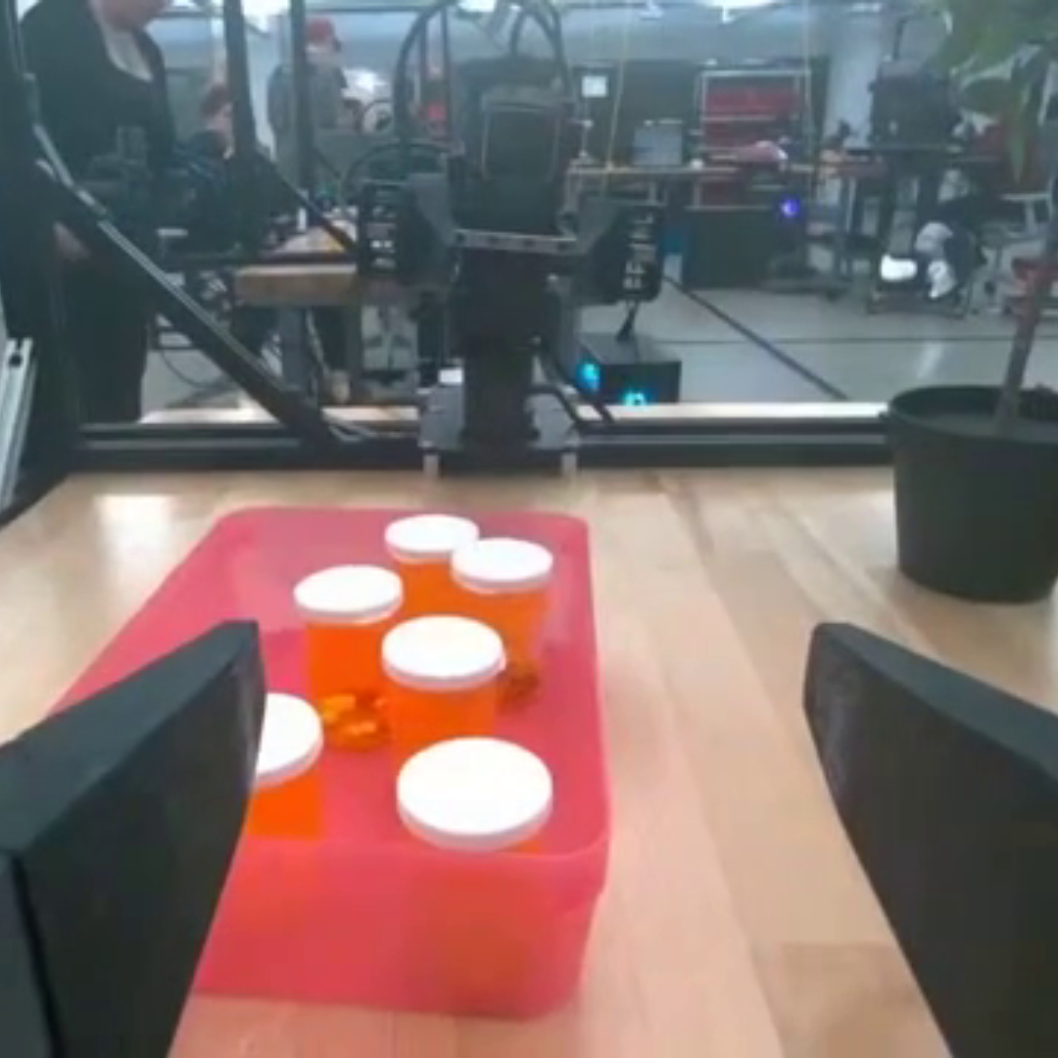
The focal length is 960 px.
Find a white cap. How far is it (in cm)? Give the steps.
Pixel: (477, 780)
Opposite edges: (398, 794), (551, 794)
Apparent size = 551 - 398 = 153 px
Real size ≈ 4.4 cm
Depth = focal length × real size / apparent size = 960 × 4.4 / 153 = 27.6 cm
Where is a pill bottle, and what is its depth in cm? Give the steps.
Pixel: (351, 592)
Opposite edges: (348, 565), (348, 747)
Apparent size = 747 - 565 = 182 px
Real size ≈ 7.7 cm
Depth = focal length × real size / apparent size = 960 × 7.7 / 182 = 40.6 cm
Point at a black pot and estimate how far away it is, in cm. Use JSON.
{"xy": [997, 495], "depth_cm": 49.6}
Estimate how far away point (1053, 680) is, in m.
0.454
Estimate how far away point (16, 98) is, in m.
0.672
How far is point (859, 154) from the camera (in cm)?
419.5
